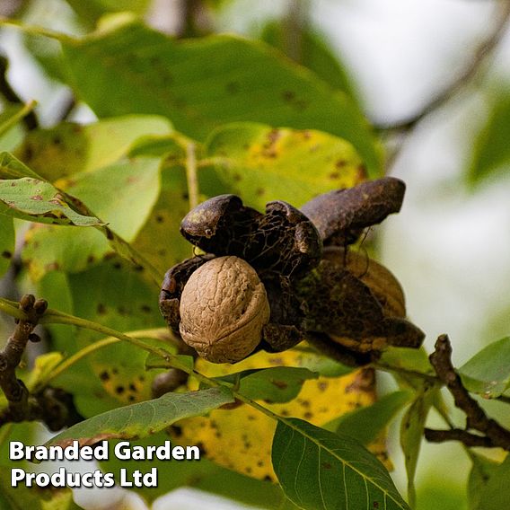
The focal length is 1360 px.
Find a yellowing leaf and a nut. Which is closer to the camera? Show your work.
Yellowing leaf: pixel (257, 429), depth ~ 55.1 cm
Nut: pixel (224, 310), depth ~ 43.0 cm
Compare the depths: 43.0 < 55.1
Closer to the camera: nut
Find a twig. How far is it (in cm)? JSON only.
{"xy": [458, 436], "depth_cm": 49.5}
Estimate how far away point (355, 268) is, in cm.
47.8
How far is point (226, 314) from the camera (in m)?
0.43
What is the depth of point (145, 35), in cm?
63.0
